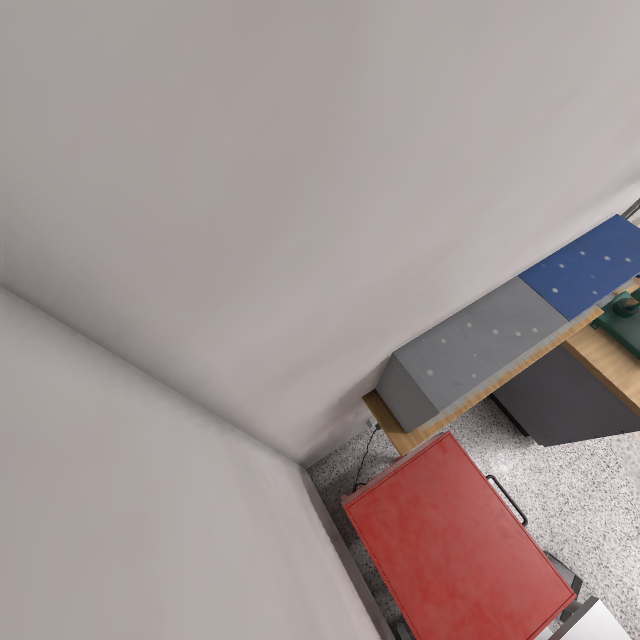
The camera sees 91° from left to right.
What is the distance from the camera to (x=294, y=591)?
34.1 cm

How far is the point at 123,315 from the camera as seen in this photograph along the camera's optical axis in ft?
0.660

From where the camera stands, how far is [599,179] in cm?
53.6

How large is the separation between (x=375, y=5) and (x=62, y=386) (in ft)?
0.755

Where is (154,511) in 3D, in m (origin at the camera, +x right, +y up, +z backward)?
(-0.090, -0.104, -0.170)

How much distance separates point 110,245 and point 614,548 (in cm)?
274.5

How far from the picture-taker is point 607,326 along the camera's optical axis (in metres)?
1.393

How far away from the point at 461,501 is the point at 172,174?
122.2 centimetres

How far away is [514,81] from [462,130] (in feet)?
0.149

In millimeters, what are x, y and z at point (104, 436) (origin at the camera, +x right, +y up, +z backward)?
(-112, -61, -162)

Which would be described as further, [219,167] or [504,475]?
[504,475]

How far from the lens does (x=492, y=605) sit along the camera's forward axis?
0.901 meters

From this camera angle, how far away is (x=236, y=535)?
265 millimetres

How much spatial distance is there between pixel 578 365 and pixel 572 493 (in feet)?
3.415

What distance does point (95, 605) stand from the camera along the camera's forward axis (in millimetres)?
107

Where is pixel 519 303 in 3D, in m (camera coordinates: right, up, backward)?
(0.485, 0.040, -0.758)

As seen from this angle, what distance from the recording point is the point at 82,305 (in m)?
0.179

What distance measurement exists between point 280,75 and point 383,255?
209mm

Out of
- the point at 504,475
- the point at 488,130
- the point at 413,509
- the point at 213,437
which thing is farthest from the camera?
the point at 504,475

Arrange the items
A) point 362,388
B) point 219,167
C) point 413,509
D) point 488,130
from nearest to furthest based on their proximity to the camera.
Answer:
point 219,167, point 488,130, point 362,388, point 413,509

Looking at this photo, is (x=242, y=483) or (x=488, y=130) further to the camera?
(x=242, y=483)

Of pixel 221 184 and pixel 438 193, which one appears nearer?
pixel 221 184

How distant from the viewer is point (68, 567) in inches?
4.14
